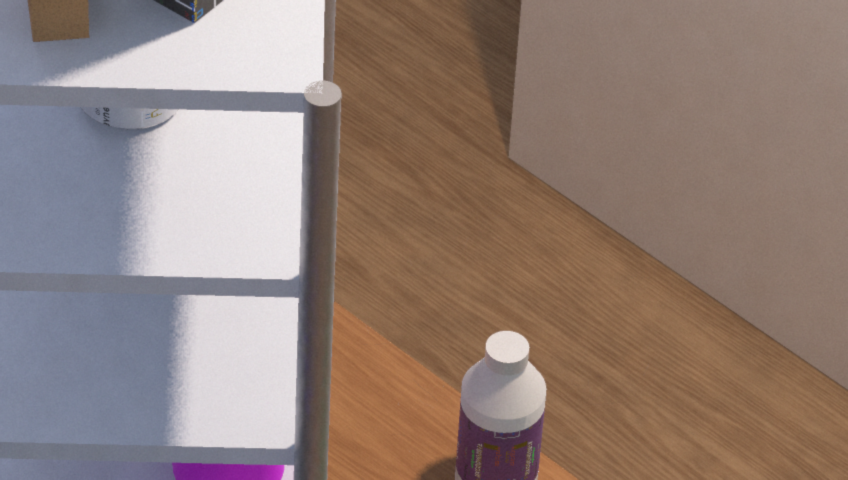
Distance of the bottle at pixel x=501, y=414 relative to the spot at pixel x=524, y=343, in cm?
Just about 5 centimeters.
how far away is the bottle at pixel x=501, y=414 from the camera in this shot
I need it in cm.
The depth is 253 centimeters.
Estimate depth: the spot at pixel x=471, y=383. I need it in cm.
Maybe 254 centimeters.
What's the as-the-crow-flies distance from the spot at pixel x=456, y=374 to the spot at pixel x=570, y=286, in cm?
About 18 centimeters, straight-line.
Find the depth of the spot at pixel x=456, y=374. I need it in cm.
Close to 386 centimeters.
Determine whether the spot at pixel x=100, y=125 or the spot at pixel x=467, y=357 is closer to the camera.
It's the spot at pixel x=100, y=125.
Which is the more faraway one, the spot at pixel x=462, y=415 or the spot at pixel x=570, y=286?
I'd go with the spot at pixel x=570, y=286.
